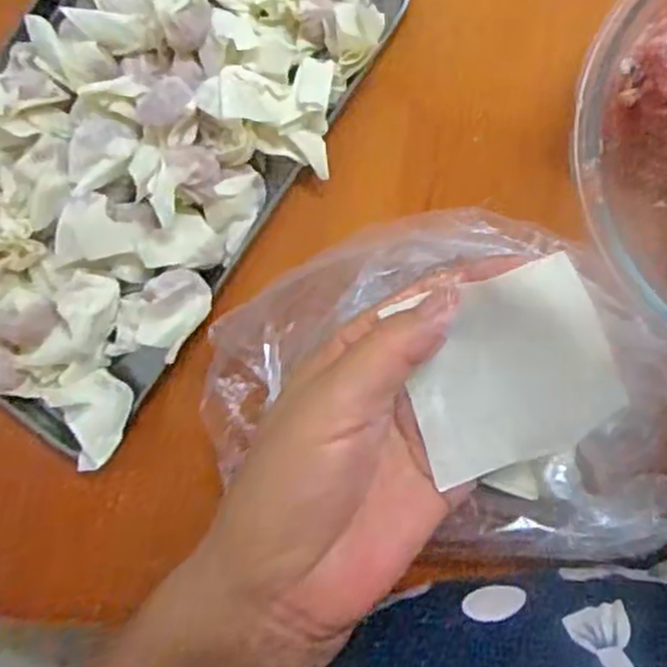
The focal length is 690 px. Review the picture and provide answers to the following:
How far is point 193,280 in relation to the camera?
32.5 centimetres

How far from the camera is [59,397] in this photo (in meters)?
0.350

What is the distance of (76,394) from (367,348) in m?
0.164

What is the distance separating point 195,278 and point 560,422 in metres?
0.171

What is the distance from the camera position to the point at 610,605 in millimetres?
253

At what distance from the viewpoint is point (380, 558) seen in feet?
0.825

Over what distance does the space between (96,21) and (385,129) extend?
0.428 ft

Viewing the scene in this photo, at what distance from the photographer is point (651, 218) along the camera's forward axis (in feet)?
0.857

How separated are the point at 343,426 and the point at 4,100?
0.216 m

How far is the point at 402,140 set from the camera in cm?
30.3

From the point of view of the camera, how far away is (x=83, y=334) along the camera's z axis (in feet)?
1.110

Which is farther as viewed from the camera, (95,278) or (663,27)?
(95,278)

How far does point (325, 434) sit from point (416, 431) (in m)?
0.045

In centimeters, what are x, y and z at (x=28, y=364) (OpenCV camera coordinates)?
(-12.6, 0.8, 35.7)

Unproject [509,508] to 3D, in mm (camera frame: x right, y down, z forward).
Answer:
(75, 70, 292)

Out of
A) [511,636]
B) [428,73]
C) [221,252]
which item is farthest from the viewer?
[221,252]

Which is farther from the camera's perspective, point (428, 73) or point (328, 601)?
point (428, 73)

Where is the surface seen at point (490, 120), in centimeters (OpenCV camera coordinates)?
(6.9, -9.6, 29.2)

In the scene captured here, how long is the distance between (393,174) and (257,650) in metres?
0.184

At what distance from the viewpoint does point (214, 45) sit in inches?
11.83

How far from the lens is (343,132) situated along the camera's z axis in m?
0.306

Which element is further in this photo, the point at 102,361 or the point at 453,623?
the point at 102,361

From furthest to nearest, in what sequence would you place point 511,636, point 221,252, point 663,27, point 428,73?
point 221,252
point 428,73
point 511,636
point 663,27
